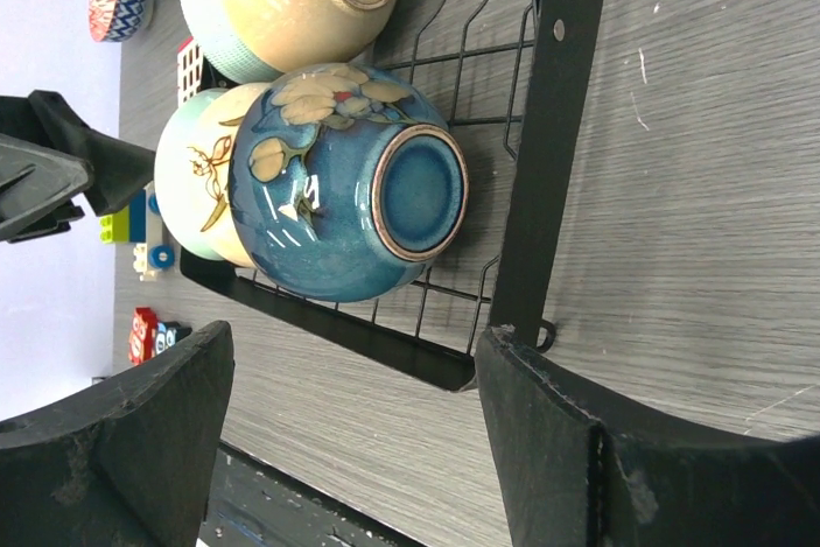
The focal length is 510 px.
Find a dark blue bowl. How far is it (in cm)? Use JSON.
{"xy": [350, 184], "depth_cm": 20.5}
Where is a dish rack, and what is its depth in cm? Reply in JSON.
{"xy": [399, 339], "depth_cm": 31.7}
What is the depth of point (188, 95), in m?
0.496
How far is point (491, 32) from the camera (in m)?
0.278
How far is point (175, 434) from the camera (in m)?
0.102
